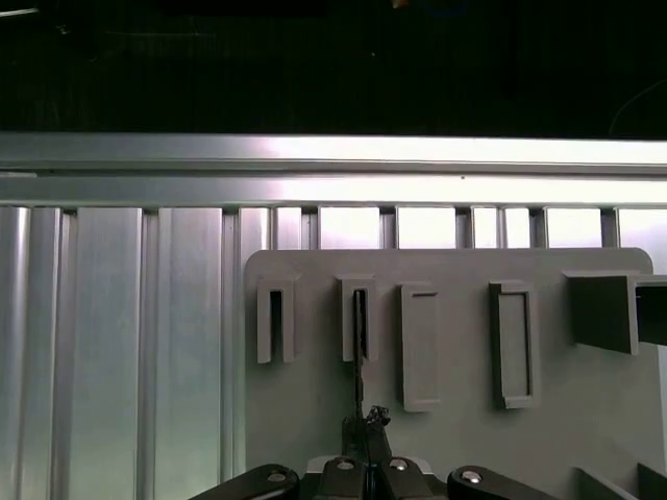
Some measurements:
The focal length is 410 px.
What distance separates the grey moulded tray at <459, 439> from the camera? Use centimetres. Looks like 19.9 centimetres.
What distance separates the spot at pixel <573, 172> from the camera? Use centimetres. Looks like 22.0 centimetres.
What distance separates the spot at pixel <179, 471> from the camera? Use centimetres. Looks like 19.6 centimetres.
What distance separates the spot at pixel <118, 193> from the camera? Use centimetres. Looks like 20.1 centimetres.
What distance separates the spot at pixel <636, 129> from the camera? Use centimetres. Looks like 106.1 centimetres.
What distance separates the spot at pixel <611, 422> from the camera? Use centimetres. Looks like 20.4 centimetres.
